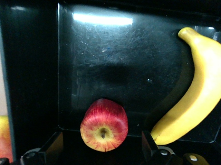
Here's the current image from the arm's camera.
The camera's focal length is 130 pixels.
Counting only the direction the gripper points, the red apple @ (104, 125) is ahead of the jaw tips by 0.9 centimetres.
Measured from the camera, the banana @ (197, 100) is 19.2 centimetres away.
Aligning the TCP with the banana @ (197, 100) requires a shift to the right.
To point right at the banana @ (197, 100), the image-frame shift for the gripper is up.
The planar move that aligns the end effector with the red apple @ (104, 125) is 0.1 centimetres right and 0.8 centimetres up.
